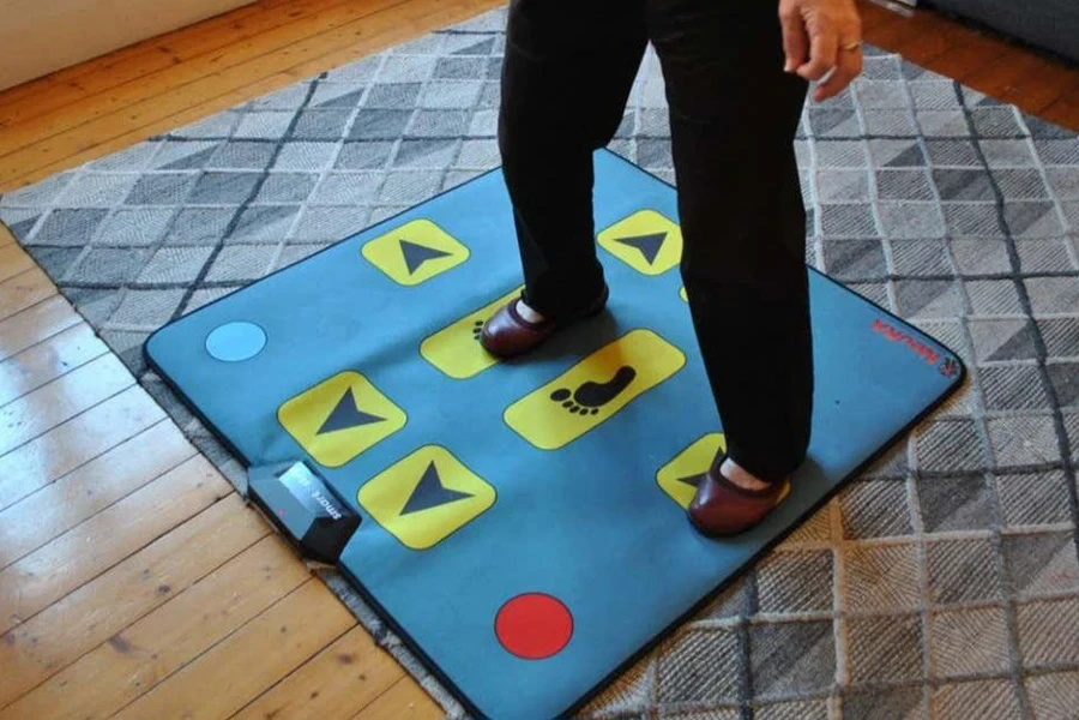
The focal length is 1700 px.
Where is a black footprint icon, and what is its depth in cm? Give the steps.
Position in the image: (595, 393)
Edges: (562, 406), (636, 376)
Apparent size = sqrt((636 - 562)**2 + (406 - 376)**2) = 80 px
Actual size ~ 13.3 cm
Distance = focal length * actual size / apparent size = 1700 * 13.3 / 80 = 282.6 cm
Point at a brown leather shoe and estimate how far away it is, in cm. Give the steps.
Position in the image: (524, 331)
Edges: (480, 342), (606, 304)
Apparent size = sqrt((606 - 480)**2 + (342 - 304)**2) = 132 px
Actual size ~ 22.6 cm
Distance = focal length * actual size / apparent size = 1700 * 22.6 / 132 = 291.1 cm
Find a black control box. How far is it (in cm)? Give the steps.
Position in the image: (303, 508)
Edges: (252, 467), (344, 545)
Apparent size = sqrt((344 - 252)**2 + (545 - 467)**2) = 121 px
Actual size ~ 19.1 cm
Distance = focal length * actual size / apparent size = 1700 * 19.1 / 121 = 268.3 cm
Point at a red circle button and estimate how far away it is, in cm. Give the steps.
Position in the image: (534, 625)
Edges: (495, 627), (572, 625)
Apparent size = sqrt((572 - 495)**2 + (627 - 625)**2) = 77 px
Actual size ~ 11.5 cm
Distance = focal length * actual size / apparent size = 1700 * 11.5 / 77 = 253.9 cm
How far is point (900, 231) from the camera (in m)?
3.228
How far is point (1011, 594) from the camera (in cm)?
259.9
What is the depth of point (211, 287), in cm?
312.6
